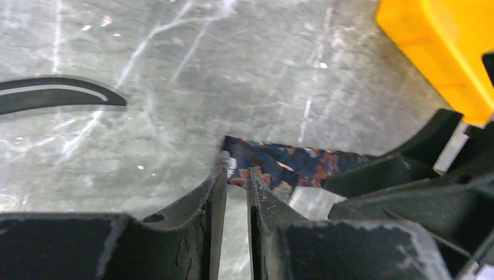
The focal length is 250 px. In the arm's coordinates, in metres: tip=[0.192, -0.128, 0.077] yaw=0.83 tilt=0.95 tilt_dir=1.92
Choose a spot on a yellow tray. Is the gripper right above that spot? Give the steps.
Yellow tray: at (440, 30)
Going straight down, the gripper lands at: (193, 156)
Error right in the image: about 0.245 m
Error up in the image: about 0.128 m
Image right, in the arm's axes = (cos(yaw), sin(yaw)) = (cos(0.83), sin(0.83)) = (0.675, 0.738)
Image up, in the arm's axes = (-sin(yaw), cos(yaw)) = (-0.738, 0.675)
Move = error right * image right + error up * image up = 0.245 * (0.675, 0.738) + 0.128 * (-0.738, 0.675) = (0.071, 0.267) m
Goal = tip + move = (0.192, -0.128) + (0.071, 0.267) = (0.263, 0.139) m
Length of the move = sqrt(0.071^2 + 0.267^2) = 0.276 m
Lined up (within 0.02 m)? 0.276 >= 0.02, so no
